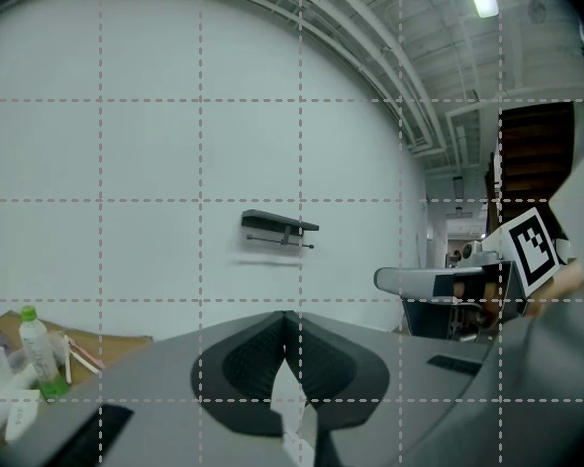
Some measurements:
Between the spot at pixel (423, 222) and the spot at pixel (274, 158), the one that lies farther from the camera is the spot at pixel (423, 222).
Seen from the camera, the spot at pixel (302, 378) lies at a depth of 8.2 cm.
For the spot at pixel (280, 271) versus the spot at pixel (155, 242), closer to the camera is the spot at pixel (155, 242).
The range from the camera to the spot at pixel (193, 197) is 44.5 cm.
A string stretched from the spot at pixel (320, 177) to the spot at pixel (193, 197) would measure 57.4 cm.
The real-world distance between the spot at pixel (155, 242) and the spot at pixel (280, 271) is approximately 44.9 cm.
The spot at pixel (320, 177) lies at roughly 76.9 cm from the camera.
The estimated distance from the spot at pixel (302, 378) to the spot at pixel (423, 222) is 288.6 cm.
